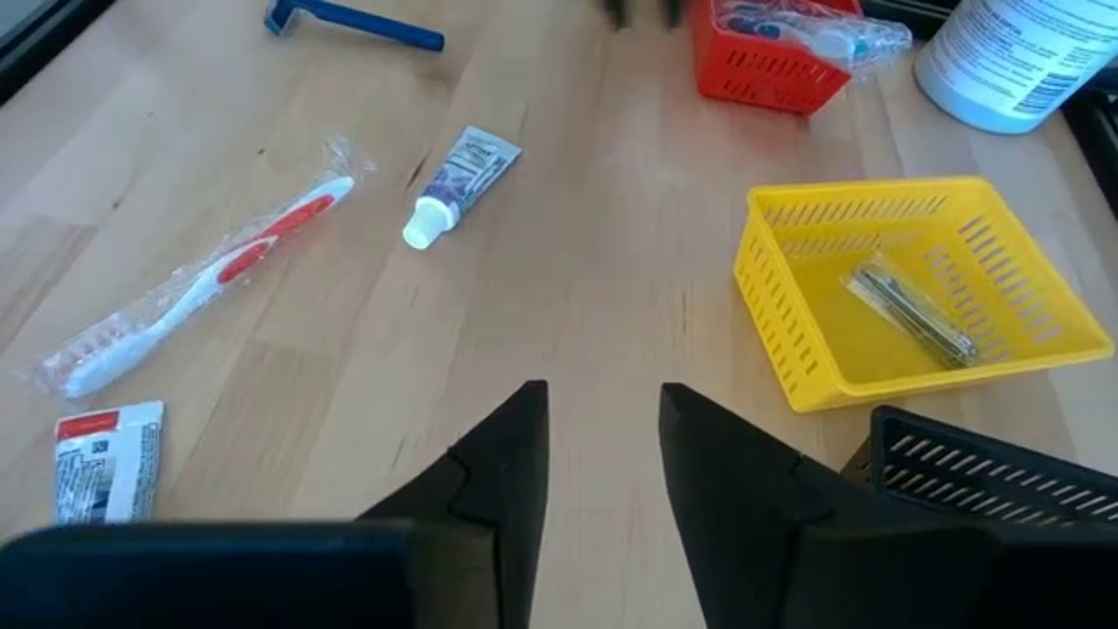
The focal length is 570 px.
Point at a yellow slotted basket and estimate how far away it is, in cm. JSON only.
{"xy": [940, 224], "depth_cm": 32.9}
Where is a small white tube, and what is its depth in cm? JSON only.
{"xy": [483, 156], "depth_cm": 33.3}
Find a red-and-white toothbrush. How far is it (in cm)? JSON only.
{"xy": [110, 348], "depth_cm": 24.1}
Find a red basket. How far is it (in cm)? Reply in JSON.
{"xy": [755, 70], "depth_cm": 37.8}
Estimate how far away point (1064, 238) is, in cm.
39.1
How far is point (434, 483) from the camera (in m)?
0.066
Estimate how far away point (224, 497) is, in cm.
22.7
